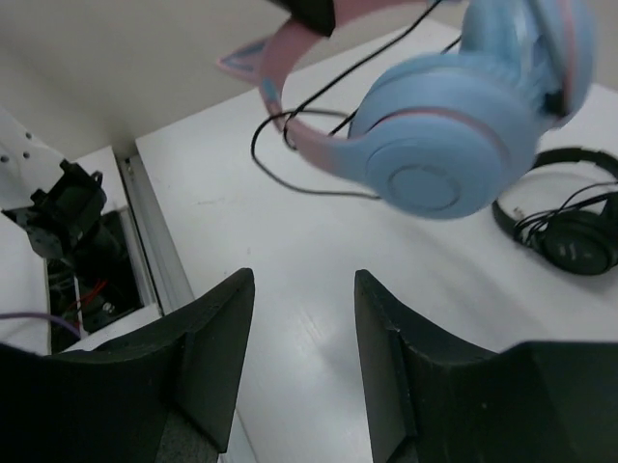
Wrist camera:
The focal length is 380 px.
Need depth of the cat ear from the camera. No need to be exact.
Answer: 27 cm.
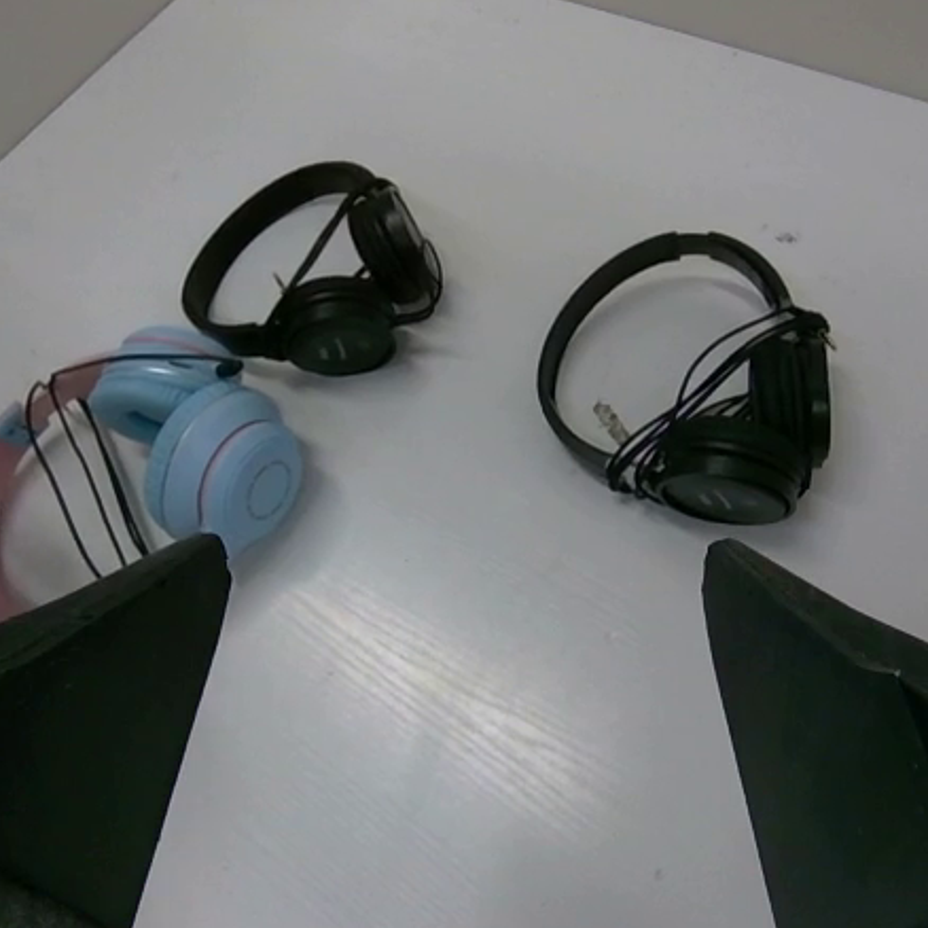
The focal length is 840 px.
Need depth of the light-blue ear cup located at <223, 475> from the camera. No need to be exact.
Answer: 42 cm.
